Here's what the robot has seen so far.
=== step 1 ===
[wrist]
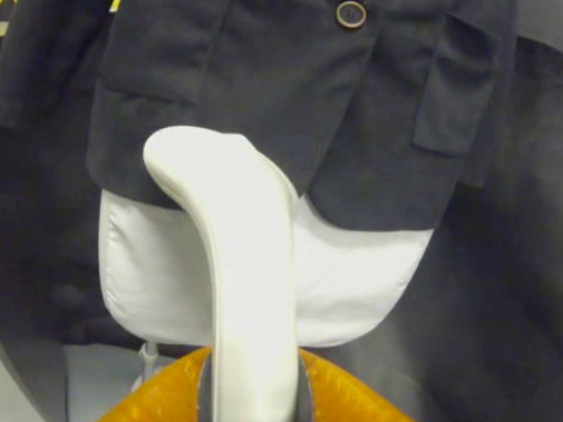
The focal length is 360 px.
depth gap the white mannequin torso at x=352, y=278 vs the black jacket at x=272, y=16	129 mm
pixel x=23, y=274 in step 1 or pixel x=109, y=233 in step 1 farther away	Pixel x=23, y=274 in step 1
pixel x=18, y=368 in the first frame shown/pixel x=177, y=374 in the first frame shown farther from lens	Pixel x=18, y=368 in the first frame shown
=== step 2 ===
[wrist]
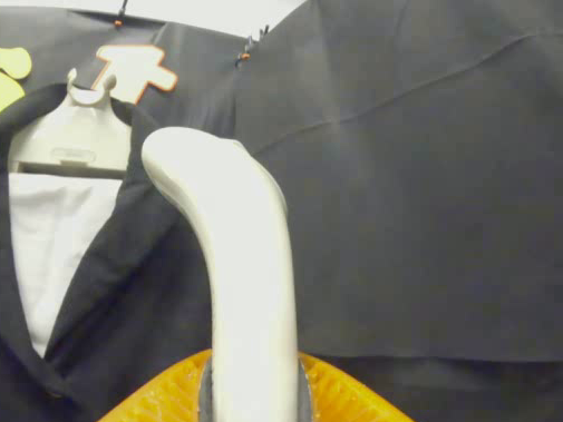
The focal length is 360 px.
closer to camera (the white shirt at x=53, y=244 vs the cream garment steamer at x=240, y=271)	The cream garment steamer
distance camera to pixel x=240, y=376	96 mm
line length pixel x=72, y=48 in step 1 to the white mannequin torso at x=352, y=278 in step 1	339 mm
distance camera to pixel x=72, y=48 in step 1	221 mm
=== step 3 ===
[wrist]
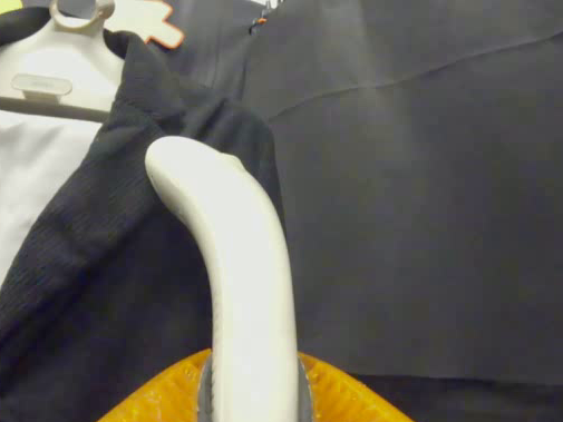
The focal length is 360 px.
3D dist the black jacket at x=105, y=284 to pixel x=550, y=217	304 mm
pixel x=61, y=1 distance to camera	453 mm
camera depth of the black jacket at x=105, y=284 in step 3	168 mm
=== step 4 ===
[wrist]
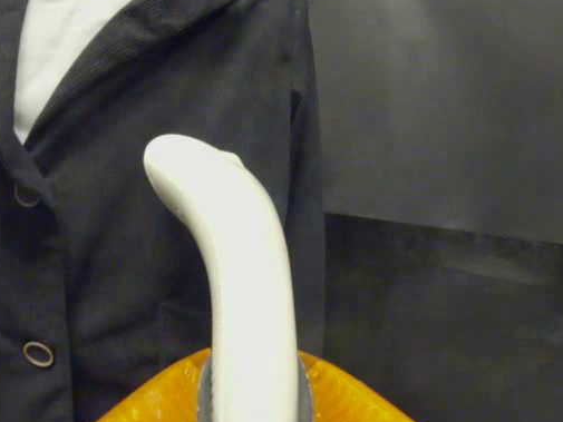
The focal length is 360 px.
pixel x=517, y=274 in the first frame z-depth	421 mm
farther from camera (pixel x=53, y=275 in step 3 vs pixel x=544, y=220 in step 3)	Pixel x=544, y=220 in step 3
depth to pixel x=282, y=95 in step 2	586 mm
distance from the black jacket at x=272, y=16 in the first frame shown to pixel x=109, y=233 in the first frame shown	207 mm
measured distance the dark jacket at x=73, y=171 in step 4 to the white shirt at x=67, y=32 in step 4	109 mm
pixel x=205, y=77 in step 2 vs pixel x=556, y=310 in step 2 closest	Pixel x=556, y=310 in step 2
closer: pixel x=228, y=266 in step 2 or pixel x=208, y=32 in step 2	Pixel x=228, y=266 in step 2
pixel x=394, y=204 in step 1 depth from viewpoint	290 mm
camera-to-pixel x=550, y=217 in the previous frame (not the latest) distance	217 mm
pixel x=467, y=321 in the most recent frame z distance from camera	291 mm
